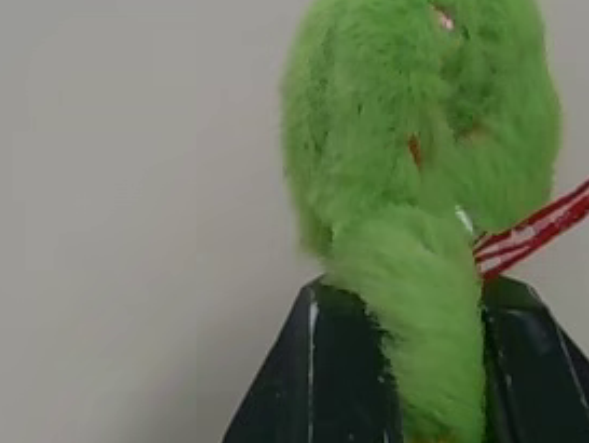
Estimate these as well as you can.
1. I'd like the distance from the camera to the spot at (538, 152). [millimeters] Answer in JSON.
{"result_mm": 104}
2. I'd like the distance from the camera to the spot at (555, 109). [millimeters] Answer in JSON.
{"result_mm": 109}
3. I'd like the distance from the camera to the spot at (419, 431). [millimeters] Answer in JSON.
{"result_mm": 73}
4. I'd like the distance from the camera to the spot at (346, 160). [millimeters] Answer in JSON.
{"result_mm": 97}
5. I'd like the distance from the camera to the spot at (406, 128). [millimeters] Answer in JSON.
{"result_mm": 98}
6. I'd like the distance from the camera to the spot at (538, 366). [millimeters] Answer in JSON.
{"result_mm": 76}
